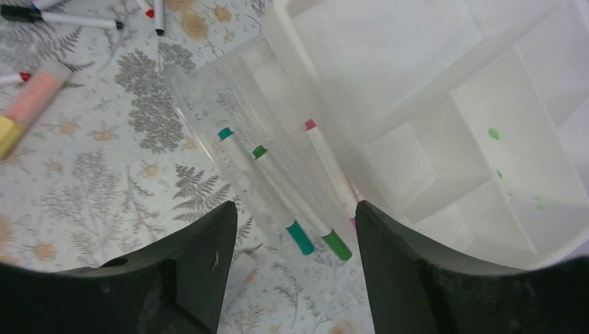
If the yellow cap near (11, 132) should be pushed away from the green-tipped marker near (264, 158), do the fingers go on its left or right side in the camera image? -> Right.
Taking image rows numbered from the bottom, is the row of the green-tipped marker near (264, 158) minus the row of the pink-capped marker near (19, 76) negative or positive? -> Negative.
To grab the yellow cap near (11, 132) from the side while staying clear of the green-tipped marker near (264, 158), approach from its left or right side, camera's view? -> Left.
